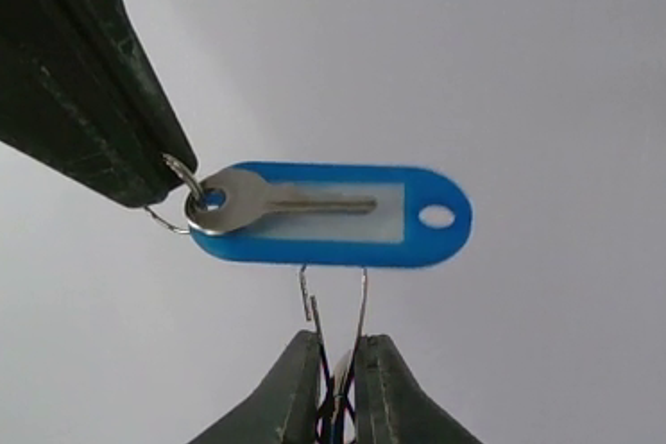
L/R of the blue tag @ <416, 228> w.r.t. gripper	right
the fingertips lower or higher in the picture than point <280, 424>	higher
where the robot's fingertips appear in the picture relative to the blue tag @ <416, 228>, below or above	below
